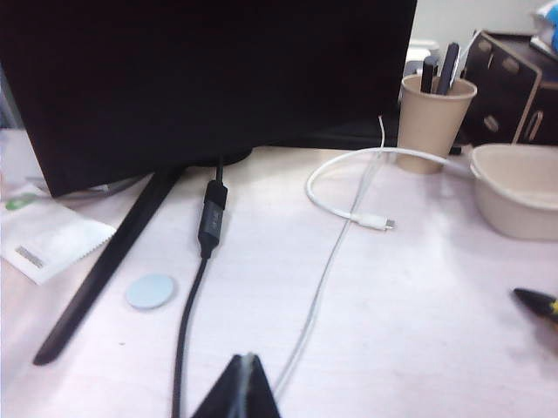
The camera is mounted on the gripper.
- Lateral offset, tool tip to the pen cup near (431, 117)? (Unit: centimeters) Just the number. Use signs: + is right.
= +15.6
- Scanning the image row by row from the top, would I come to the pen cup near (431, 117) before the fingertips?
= Yes
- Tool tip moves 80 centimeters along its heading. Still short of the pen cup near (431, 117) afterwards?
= No
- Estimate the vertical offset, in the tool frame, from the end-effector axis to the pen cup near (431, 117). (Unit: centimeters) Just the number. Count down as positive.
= +3.6
